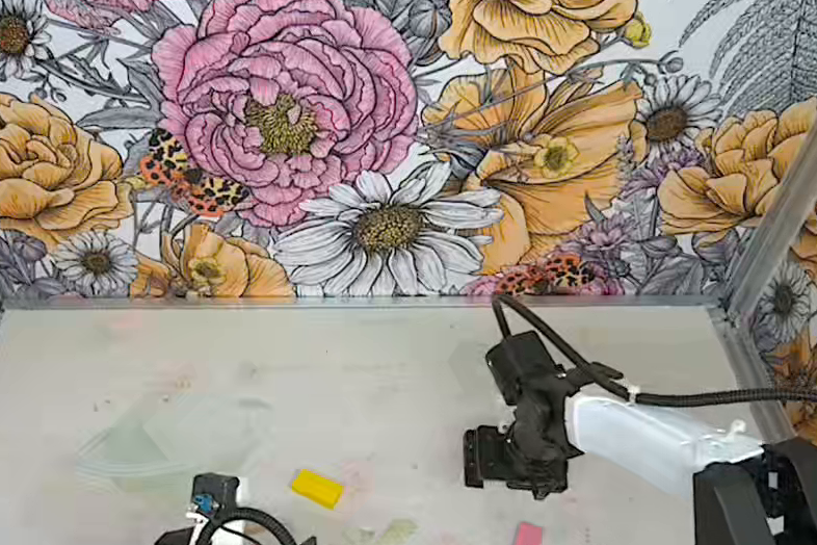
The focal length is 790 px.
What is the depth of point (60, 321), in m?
1.23
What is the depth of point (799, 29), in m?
0.95
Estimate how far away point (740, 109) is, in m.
1.03
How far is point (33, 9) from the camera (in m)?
0.93
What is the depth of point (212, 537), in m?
0.62
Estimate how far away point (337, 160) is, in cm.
108.3
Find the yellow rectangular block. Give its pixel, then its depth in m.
(321, 490), 1.021 m
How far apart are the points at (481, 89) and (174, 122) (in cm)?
40.0
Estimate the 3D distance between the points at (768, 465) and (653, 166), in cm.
64.6
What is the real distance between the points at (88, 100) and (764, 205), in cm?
95.5
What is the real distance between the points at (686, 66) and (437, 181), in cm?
33.8
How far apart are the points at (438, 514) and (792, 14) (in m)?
0.73
